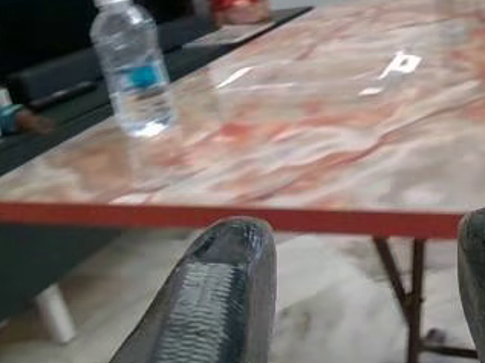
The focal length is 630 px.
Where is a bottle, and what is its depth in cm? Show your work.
Location: (124, 29)
Opposite edges: (103, 65), (159, 51)
Apparent size = √((159 - 103)² + (65 - 51)²) = 58 px
True size ≈ 5.2 cm
Depth = focal length × true size / apparent size = 630 × 5.2 / 58 = 56.5 cm
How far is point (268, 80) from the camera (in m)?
0.70
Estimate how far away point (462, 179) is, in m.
0.38
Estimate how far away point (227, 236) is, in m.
0.09
